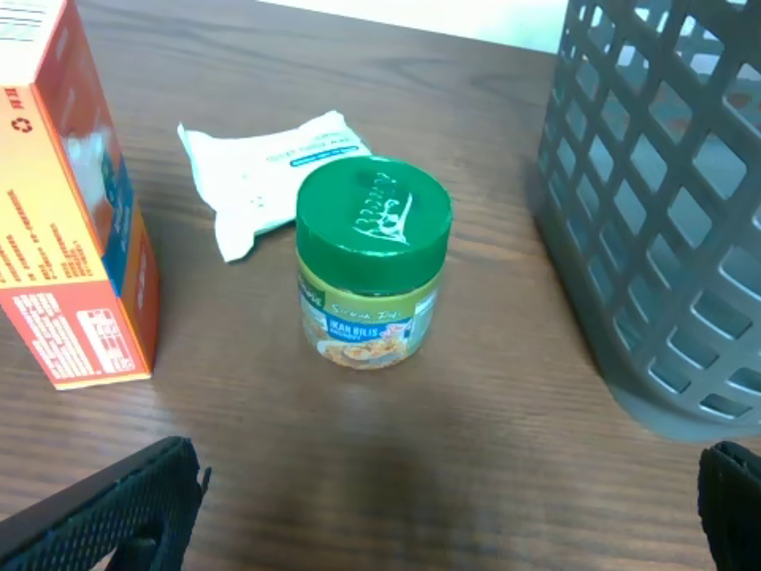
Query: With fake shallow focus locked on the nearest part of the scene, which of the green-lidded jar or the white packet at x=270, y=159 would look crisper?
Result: the green-lidded jar
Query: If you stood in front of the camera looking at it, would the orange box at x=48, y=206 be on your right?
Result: yes
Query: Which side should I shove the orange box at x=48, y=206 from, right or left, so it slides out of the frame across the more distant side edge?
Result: left
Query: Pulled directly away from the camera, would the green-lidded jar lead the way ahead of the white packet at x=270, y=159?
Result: no
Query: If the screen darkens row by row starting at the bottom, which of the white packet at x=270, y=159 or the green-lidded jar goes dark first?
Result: the green-lidded jar
